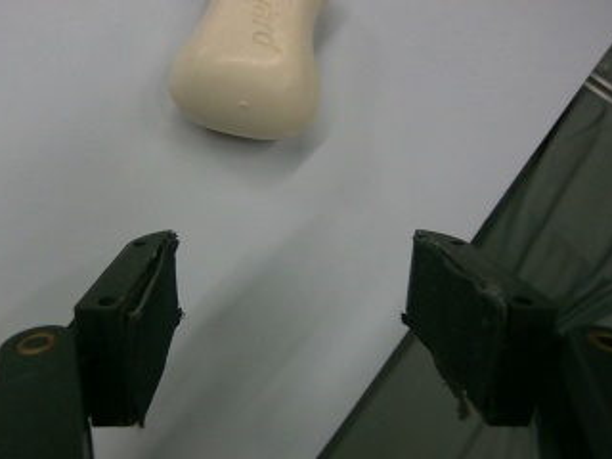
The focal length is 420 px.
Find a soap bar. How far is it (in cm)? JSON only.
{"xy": [253, 65], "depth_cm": 12.9}
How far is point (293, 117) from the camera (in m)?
0.135
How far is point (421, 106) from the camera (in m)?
0.173
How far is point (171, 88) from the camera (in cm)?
13.5
